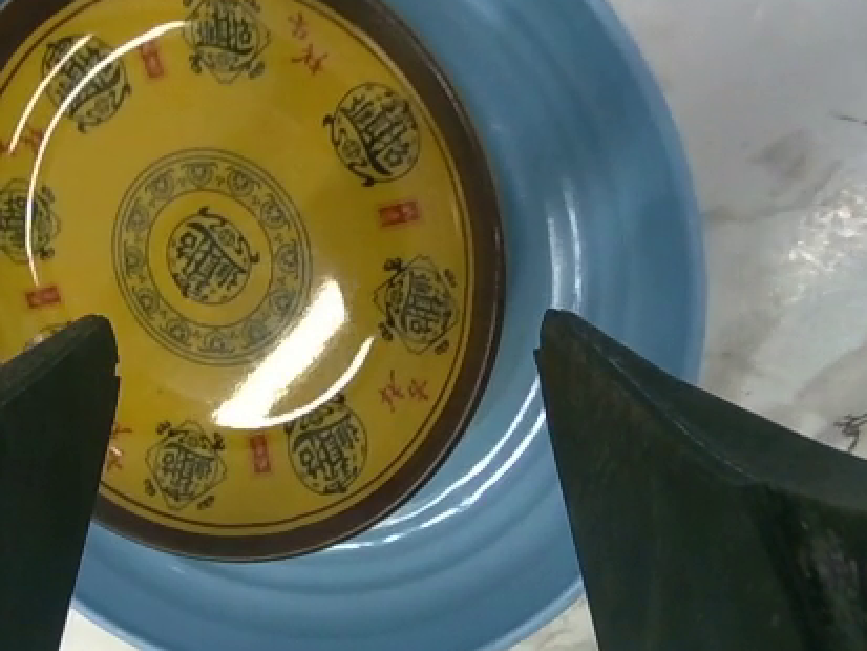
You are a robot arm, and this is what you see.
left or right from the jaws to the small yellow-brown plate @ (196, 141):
left
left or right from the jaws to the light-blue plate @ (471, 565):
right
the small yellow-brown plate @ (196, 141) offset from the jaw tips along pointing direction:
0.064 m
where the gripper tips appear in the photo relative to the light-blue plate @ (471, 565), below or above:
above
